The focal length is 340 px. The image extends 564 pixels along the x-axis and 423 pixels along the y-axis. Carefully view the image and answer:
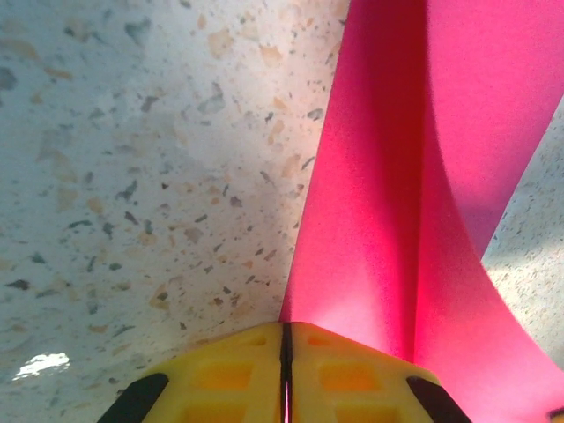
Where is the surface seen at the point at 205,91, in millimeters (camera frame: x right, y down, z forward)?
(-12, -19, 55)

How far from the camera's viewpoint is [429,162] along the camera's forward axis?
3.75 inches

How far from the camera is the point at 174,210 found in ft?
0.20

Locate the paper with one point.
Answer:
[414,176]

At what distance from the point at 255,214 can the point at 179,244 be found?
0.02m

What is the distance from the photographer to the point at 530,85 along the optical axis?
10.4 cm

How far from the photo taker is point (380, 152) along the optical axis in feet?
0.26

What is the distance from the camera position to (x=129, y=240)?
59 mm

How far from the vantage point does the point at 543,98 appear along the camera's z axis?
0.363 feet

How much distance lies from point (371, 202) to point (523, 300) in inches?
7.16

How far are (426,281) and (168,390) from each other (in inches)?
3.58

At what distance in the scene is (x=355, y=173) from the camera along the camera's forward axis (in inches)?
3.10

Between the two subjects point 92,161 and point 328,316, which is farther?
point 328,316

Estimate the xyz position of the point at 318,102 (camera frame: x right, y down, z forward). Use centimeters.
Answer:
(0.7, -2.1, 6.7)

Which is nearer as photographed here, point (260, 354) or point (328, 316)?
point (260, 354)

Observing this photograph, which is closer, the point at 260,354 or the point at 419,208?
the point at 260,354

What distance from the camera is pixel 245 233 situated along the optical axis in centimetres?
7.1
